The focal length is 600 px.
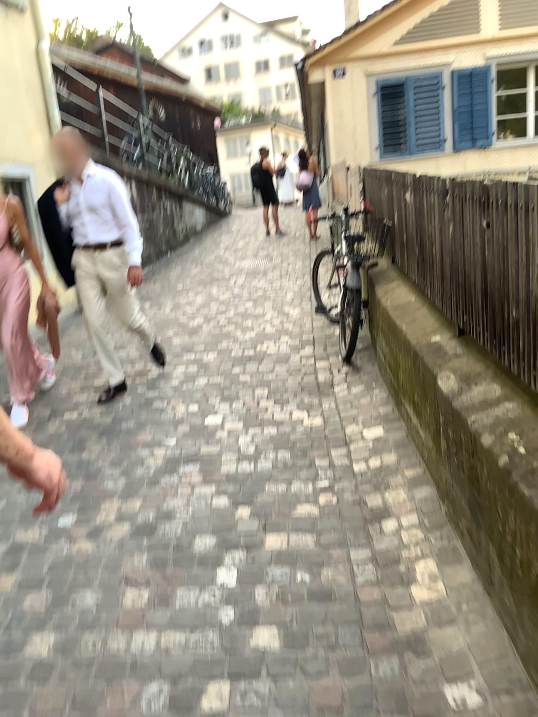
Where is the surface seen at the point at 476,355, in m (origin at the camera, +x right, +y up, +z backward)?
(0.79, 0.00, -2.29)

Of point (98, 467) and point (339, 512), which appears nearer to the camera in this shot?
point (339, 512)

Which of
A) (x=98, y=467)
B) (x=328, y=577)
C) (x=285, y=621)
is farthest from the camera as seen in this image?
(x=98, y=467)

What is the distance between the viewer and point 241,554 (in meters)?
2.33

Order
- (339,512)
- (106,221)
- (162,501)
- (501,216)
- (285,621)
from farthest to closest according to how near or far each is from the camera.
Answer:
(106,221) → (162,501) → (339,512) → (285,621) → (501,216)

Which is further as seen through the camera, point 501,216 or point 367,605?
point 367,605

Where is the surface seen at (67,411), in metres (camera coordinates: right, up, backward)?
(-1.31, -0.36, -3.86)

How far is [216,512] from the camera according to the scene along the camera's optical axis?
2623mm

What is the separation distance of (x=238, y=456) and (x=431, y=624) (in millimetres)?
1451

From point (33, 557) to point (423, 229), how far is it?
7.49 ft

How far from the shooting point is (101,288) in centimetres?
397

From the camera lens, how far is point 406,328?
2.94 metres

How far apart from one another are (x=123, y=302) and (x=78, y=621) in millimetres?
2345

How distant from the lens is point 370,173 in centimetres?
473

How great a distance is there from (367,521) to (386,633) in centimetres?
61

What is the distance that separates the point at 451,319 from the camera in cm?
258

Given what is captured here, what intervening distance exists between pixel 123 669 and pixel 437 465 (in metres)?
1.35

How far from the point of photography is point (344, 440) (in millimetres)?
3168

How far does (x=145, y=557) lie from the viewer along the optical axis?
2357 millimetres

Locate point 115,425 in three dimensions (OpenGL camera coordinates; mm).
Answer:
(-933, -417, -3605)

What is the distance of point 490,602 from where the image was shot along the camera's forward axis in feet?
6.08

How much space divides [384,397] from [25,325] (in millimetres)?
2287

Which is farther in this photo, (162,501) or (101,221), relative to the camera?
(101,221)
